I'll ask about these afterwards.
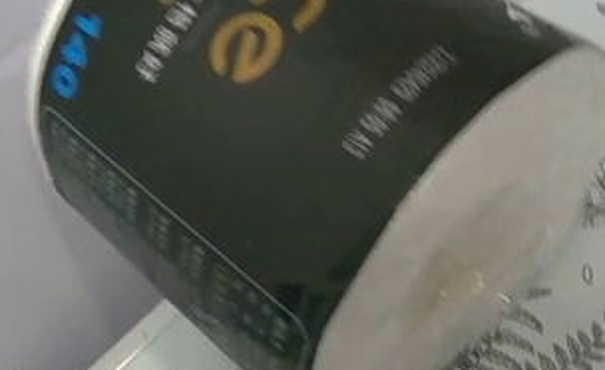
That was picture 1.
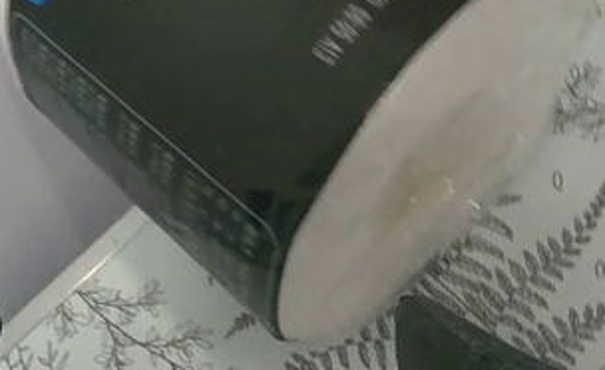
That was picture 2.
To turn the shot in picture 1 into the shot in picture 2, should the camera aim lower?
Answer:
yes
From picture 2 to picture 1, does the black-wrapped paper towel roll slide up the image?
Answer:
no
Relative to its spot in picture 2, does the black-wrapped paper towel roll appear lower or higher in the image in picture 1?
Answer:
lower
